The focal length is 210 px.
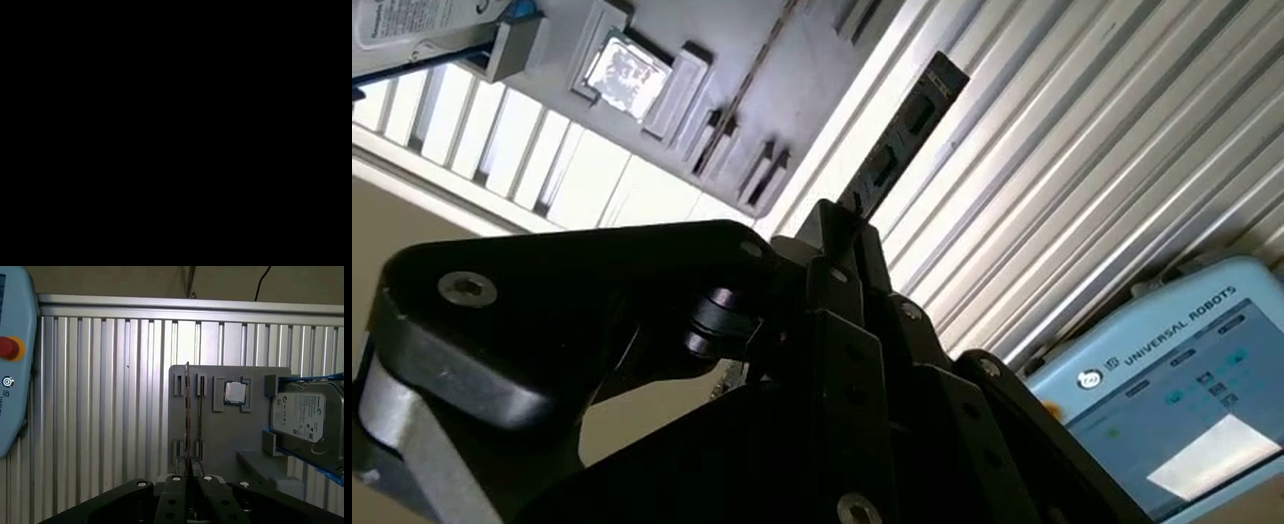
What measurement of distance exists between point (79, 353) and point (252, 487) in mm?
338

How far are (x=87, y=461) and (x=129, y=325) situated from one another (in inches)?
9.52

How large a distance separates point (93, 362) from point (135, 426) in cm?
12.8

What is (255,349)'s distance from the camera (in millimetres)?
357

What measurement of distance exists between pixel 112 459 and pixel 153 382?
14.9 centimetres

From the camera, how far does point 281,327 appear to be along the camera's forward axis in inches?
14.04

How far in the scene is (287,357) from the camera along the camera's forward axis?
35.9cm

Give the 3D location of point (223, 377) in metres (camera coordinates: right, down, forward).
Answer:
(0.082, -0.032, 0.341)

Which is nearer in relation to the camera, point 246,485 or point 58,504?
point 246,485

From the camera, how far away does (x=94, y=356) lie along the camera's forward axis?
0.35 metres

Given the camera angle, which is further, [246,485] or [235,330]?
[235,330]

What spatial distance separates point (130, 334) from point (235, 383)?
0.19m

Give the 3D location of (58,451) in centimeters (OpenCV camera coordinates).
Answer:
(-19.4, 9.3, 35.8)

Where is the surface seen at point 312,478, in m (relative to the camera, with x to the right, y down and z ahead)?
(0.247, 0.143, 0.370)

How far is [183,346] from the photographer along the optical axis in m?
0.35

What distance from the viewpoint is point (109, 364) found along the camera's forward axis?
1.161ft

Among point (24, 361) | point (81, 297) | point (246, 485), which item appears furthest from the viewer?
point (81, 297)

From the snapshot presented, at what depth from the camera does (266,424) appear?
1.171ft

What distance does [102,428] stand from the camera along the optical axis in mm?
359

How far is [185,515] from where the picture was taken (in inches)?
3.15

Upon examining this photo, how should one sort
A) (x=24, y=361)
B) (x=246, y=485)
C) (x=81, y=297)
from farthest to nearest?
1. (x=81, y=297)
2. (x=24, y=361)
3. (x=246, y=485)

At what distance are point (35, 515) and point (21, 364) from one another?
25.9 centimetres

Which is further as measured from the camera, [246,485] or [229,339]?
[229,339]
